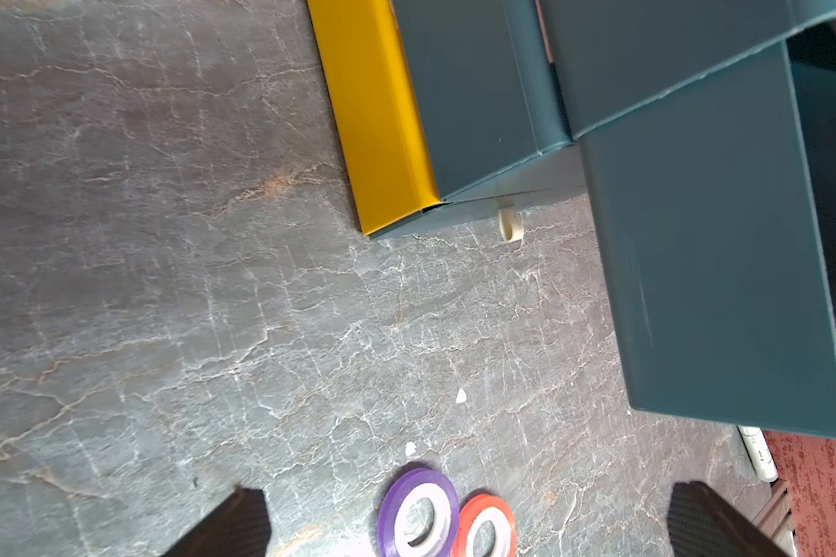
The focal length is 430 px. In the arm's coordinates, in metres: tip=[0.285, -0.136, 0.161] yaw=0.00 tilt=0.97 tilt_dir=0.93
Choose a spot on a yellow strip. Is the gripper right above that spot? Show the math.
Yellow strip: pixel (371, 92)
Going straight down, the gripper lands at: (262, 439)
Offset right in the picture ≈ 0.017 m
Offset up in the picture ≈ 0.158 m
Picture right, in the arm's axes = (cos(yaw), sin(yaw)) = (cos(0.00), sin(0.00)) = (1.000, 0.000)
Picture up, in the arm's axes = (-sin(yaw), cos(yaw)) = (0.000, 1.000)
Move = offset right · picture right + offset up · picture up = 0.017 · (1.000, 0.000) + 0.158 · (0.000, 1.000) = (0.017, 0.158) m
Target = tip + move = (0.285, -0.136) + (0.017, 0.158) = (0.302, 0.022) m
Length of the move = √(0.017² + 0.158²) = 0.159 m
Lined up (within 0.02 m)? 0.159 ≥ 0.02, so no
